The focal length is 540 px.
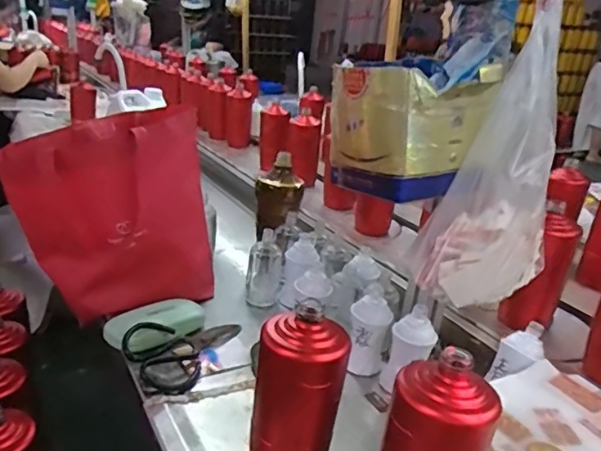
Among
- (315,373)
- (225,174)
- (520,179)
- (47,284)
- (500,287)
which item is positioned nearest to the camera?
(315,373)

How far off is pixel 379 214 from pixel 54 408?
3.808 ft

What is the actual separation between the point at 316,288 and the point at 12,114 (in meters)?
1.592

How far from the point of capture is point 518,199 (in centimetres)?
61.9

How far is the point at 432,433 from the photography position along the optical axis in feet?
1.402

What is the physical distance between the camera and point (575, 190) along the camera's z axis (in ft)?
3.594

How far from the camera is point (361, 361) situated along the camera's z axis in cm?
73.0

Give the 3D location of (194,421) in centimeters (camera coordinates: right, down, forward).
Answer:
(-12.1, 22.2, 59.6)

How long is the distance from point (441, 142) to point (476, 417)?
0.958ft

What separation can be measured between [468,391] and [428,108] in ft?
0.934

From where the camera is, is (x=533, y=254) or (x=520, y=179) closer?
(x=520, y=179)

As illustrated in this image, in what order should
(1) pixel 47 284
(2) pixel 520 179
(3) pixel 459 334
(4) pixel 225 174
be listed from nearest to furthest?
(2) pixel 520 179, (3) pixel 459 334, (4) pixel 225 174, (1) pixel 47 284

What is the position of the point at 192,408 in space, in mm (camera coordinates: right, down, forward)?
(-127, 216, 619)

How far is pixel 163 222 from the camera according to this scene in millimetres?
767

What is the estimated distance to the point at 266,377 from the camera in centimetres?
49.6

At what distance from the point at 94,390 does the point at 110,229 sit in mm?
1146

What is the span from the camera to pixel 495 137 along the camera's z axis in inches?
23.96

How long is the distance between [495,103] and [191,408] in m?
0.476

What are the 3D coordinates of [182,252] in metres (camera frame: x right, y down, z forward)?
(-0.179, 0.042, 0.814)

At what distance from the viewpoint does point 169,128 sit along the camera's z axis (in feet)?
2.496

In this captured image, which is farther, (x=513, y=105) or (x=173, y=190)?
(x=173, y=190)

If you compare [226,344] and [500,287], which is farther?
[226,344]

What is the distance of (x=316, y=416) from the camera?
487 mm
